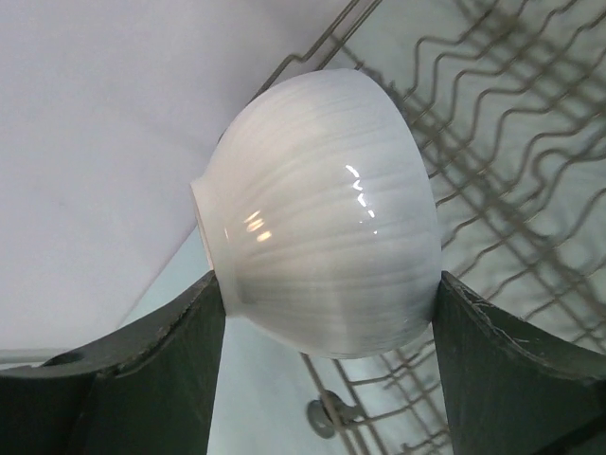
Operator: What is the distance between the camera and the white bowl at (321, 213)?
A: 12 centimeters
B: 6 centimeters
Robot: A
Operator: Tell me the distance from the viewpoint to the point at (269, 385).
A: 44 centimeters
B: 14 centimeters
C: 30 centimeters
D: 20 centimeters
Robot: A
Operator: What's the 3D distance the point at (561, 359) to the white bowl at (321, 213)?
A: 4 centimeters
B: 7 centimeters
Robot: B
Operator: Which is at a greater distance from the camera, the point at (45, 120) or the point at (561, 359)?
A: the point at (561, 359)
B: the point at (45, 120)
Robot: B
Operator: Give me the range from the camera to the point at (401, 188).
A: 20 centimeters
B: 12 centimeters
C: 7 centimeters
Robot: B
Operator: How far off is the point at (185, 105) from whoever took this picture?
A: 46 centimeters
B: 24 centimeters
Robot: A
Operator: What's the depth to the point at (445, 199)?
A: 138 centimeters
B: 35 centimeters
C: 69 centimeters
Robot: B
